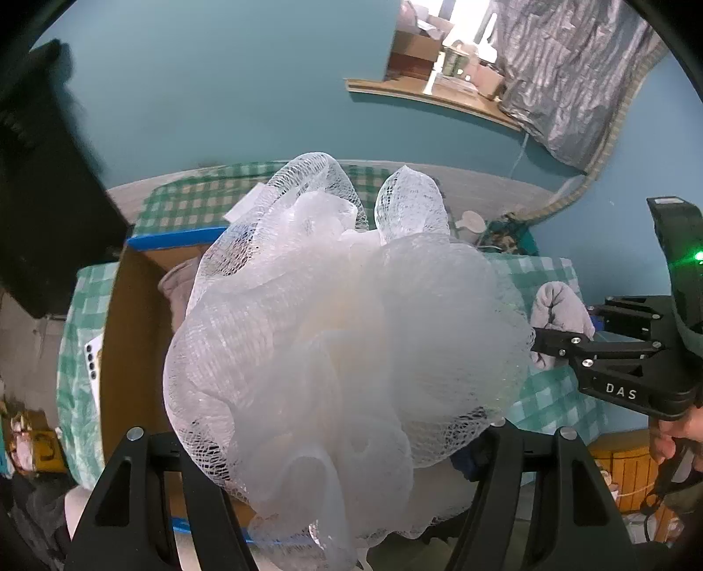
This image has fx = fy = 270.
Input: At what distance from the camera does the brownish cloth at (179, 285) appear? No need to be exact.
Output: about 0.28m
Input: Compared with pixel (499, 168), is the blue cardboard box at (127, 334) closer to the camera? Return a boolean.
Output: true
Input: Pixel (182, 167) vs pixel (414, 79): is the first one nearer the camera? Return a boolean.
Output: false
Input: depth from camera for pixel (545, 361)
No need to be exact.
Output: about 0.15m
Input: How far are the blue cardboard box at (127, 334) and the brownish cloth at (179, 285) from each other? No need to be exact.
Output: about 0.09m
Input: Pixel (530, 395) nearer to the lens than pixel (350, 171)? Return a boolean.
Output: true
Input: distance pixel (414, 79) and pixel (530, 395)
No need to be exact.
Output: about 0.92m
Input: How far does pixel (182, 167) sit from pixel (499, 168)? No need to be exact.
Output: about 1.25m
